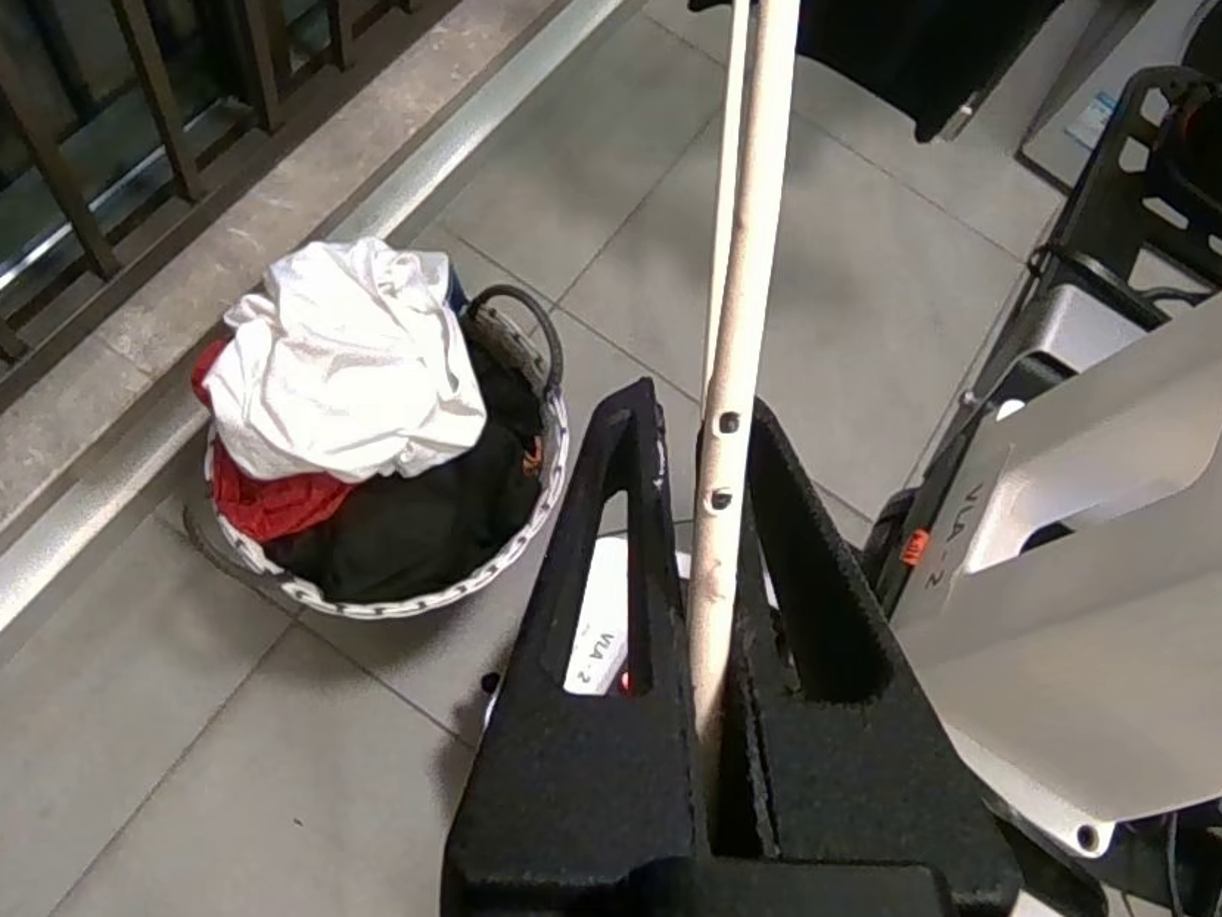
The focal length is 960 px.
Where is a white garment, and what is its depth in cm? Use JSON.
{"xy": [339, 382], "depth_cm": 90.1}
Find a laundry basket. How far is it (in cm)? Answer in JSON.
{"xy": [491, 330], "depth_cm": 107.4}
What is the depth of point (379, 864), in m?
1.156
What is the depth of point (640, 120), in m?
1.627
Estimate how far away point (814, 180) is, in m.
1.650
